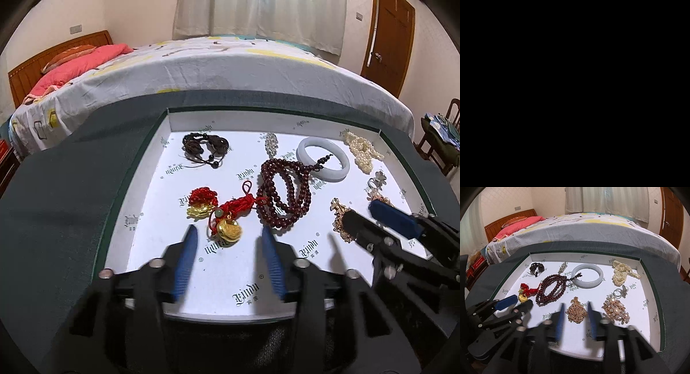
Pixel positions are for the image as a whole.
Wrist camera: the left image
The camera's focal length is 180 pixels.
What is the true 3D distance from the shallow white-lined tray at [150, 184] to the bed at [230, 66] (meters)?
0.348 m
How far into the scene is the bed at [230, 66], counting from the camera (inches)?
13.8 in
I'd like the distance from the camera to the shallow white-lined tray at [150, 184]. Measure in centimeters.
16.0 cm
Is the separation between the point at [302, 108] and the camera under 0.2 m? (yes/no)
No
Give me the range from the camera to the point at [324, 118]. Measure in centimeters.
20.4 cm
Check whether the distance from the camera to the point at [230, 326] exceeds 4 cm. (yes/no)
Yes
